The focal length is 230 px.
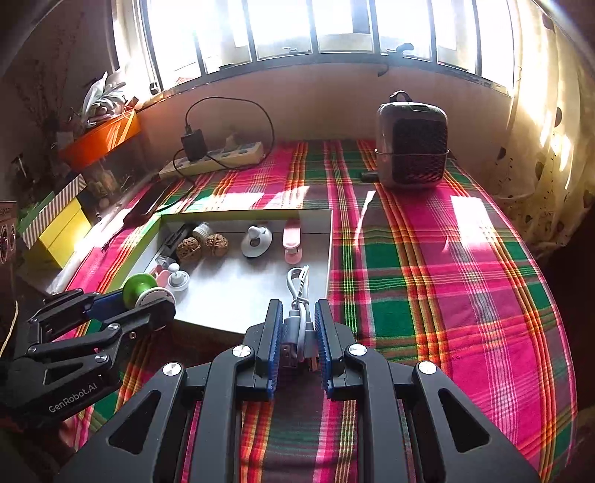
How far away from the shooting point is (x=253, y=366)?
0.075 metres

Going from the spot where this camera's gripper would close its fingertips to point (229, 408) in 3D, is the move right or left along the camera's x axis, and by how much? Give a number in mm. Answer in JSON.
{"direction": "left", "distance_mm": 20}

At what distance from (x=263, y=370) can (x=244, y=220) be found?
8.58 inches

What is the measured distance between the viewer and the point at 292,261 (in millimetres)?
233

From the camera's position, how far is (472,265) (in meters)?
0.204

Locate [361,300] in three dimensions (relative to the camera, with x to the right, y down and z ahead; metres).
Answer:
(0.060, 0.046, 0.200)

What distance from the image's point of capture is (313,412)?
13.7cm

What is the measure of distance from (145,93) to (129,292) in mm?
641

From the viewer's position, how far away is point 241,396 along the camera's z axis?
65 mm

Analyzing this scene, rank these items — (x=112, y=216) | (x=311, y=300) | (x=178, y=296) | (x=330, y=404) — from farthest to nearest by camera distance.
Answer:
(x=112, y=216)
(x=178, y=296)
(x=311, y=300)
(x=330, y=404)

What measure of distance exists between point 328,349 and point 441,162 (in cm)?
32.7

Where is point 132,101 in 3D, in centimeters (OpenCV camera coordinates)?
(-44.4, -40.2, 40.3)

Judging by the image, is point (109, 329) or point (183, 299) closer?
point (109, 329)

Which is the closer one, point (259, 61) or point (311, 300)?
point (311, 300)

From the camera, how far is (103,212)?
1.458ft

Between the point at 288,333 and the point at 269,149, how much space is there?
18.71 inches

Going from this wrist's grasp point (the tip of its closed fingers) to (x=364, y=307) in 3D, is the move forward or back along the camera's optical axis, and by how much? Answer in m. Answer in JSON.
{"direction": "forward", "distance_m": 0.065}

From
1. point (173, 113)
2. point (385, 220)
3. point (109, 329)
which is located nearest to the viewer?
point (109, 329)

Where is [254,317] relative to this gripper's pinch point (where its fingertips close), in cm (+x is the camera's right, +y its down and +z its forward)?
(-3.9, 2.6, 7.1)

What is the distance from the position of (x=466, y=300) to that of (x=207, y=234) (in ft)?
0.971

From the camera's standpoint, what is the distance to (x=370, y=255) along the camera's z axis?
23.7 centimetres

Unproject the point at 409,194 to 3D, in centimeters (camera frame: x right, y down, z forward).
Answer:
(17.3, -8.4, 31.0)

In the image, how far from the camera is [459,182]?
0.330 m

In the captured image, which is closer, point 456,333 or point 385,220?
point 456,333

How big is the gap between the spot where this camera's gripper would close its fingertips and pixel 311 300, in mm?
77

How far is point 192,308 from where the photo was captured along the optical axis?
8.39 inches

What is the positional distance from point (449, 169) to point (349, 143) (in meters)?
0.235
